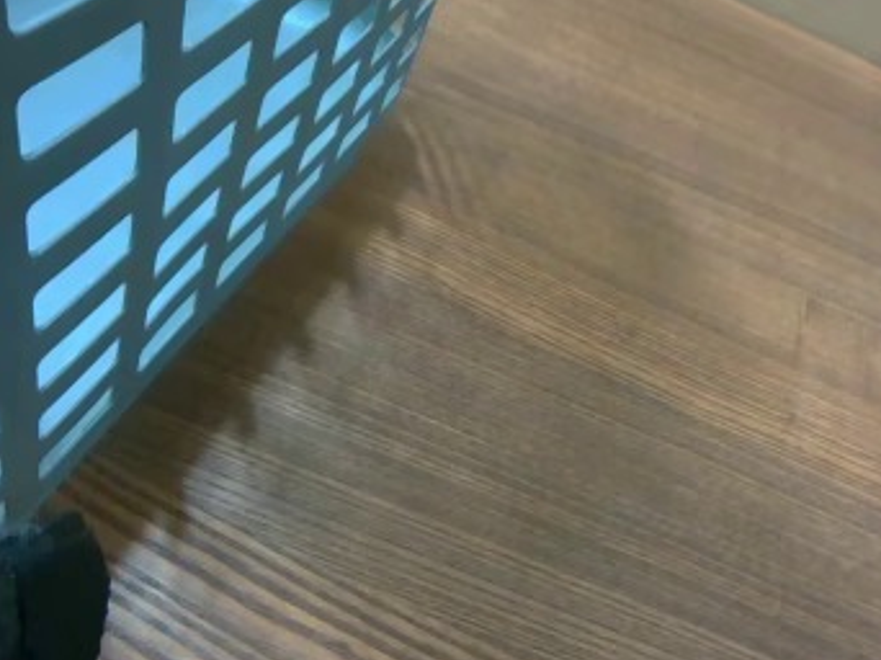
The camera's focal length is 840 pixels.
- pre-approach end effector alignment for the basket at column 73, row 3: Left 6.2 centimetres, then up 5.4 centimetres
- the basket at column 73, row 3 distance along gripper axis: 4.5 centimetres
